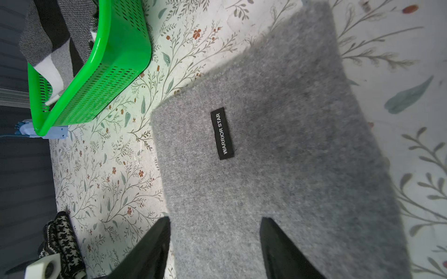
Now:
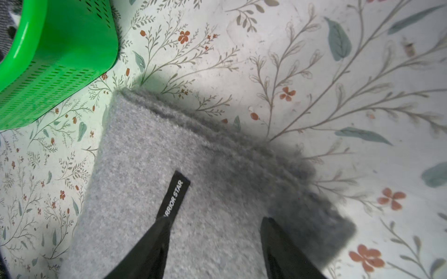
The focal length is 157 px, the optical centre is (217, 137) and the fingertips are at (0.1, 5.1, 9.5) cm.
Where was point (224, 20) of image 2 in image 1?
[225, 15]
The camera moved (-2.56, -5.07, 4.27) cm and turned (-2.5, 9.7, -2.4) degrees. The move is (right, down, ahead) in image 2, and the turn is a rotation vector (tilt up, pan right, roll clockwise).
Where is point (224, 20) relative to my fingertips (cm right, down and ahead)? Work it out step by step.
In image 1: (225, 15)
Lens distortion: small
Without the rotation = (225, 15) rotated by (2.5, -9.7, 2.4) degrees = (204, 3)
Shift in x = 204 - 224 = -20 px
Pixels from centre = 204 - 217 = -13 px
Depth = (focal length * move right - pixels from centre * move ahead) / shift = (157 * (-2.56) - (-13) * 4.27) / (-20) = (-401.92 - (-55.51)) / (-20) = -346.41 / (-20) = 17.3 cm
Right of the camera ≈ 0.8 cm
Down from the camera ≈ -12.0 cm
From the fingertips = (right, down, depth) - fingertips = (0.8, -12.0, 17.3) - (0.1, 5.1, 9.5) = (0.7, -17.1, 7.8) cm
Is that point where the fingertips would close? no
